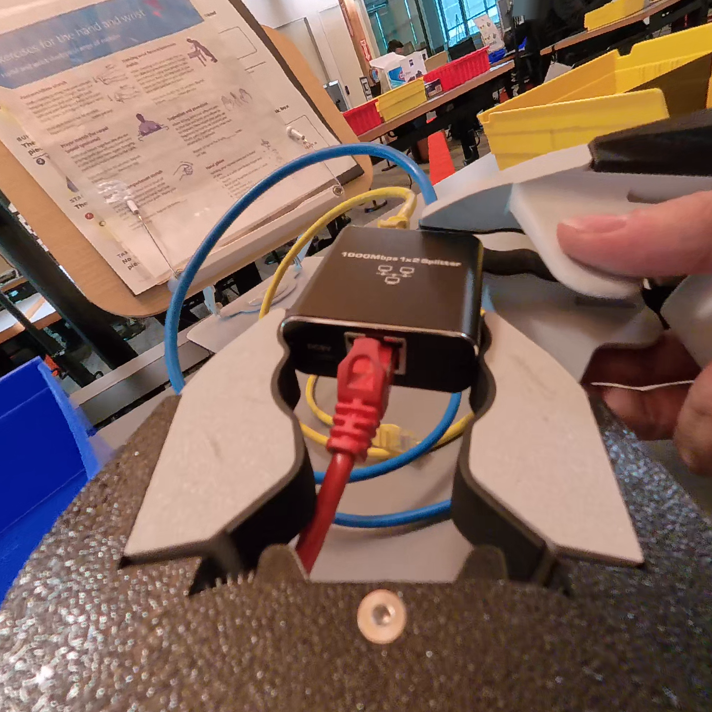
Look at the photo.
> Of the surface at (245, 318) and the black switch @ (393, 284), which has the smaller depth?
the black switch @ (393, 284)
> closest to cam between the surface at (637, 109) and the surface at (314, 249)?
the surface at (637, 109)
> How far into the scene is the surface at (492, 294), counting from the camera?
15.4 centimeters
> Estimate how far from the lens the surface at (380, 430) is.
24.7 centimeters
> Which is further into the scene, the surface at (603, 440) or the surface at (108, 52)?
the surface at (108, 52)
